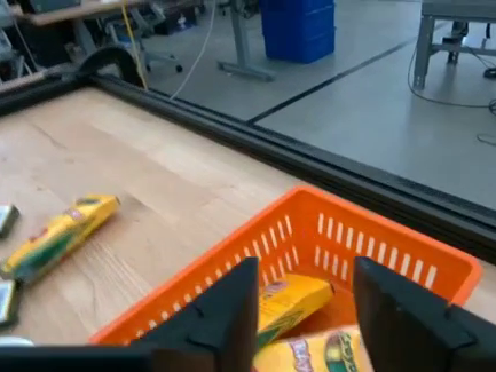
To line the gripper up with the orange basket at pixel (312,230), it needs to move 1.6 centimeters to the right.
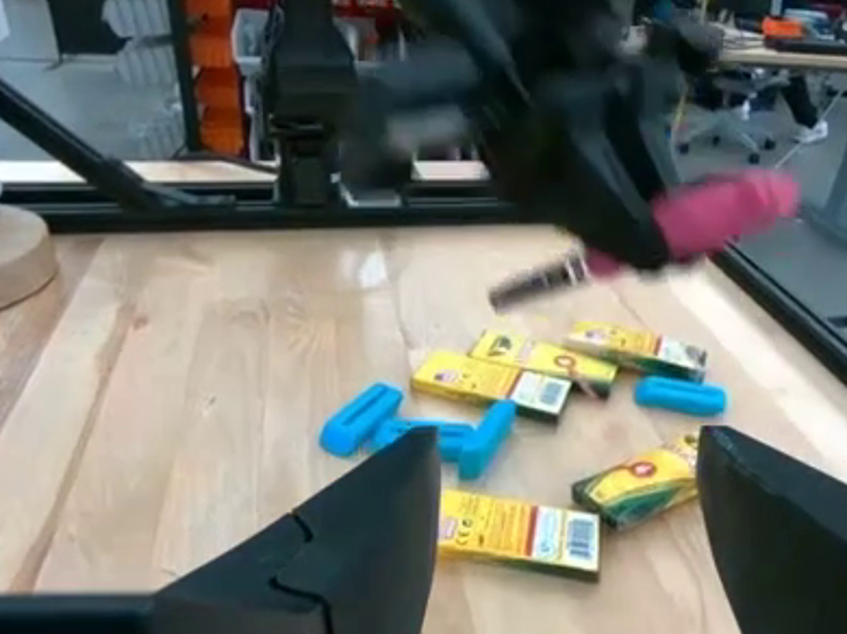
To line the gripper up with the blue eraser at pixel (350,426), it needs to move 9.6 centimeters to the left.
